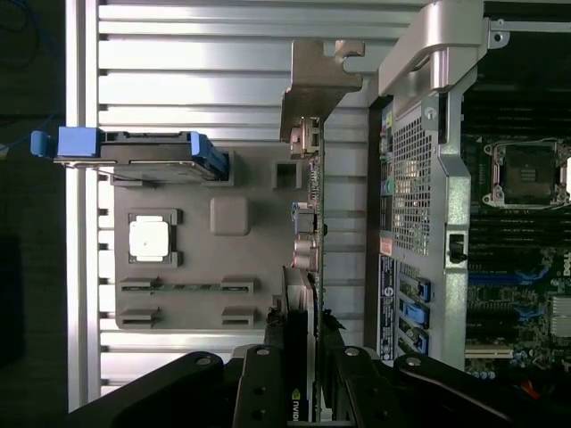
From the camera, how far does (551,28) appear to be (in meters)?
0.237

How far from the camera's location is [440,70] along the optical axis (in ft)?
0.802

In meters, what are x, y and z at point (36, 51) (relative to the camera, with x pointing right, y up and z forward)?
(-0.913, 0.613, 1.275)

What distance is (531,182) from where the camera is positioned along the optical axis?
38.9 cm

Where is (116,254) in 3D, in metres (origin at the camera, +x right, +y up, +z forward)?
(-0.191, -0.041, 0.396)

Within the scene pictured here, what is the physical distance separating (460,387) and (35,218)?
1.548 m

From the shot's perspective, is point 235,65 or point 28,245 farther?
point 28,245

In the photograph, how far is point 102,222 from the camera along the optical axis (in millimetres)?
404

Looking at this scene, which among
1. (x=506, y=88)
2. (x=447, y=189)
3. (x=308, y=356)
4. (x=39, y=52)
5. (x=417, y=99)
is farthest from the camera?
(x=39, y=52)

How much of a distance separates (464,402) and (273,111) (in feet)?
1.188

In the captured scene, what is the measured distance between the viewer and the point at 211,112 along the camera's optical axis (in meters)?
0.401

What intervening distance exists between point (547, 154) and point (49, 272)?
150.6 centimetres

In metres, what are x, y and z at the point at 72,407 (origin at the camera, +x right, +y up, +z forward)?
(-0.251, -0.224, 0.410)

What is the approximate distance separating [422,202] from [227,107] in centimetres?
24.2

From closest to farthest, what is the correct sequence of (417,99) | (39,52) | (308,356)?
(308,356), (417,99), (39,52)

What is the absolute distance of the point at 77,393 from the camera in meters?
0.408

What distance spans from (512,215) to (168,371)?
1.361 ft

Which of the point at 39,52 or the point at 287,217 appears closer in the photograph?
the point at 287,217

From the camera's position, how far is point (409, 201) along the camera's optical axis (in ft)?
1.014

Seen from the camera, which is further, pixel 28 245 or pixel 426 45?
pixel 28 245

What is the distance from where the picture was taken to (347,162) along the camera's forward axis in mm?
406

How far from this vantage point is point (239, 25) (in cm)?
39.8

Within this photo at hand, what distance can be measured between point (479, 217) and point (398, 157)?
0.440ft
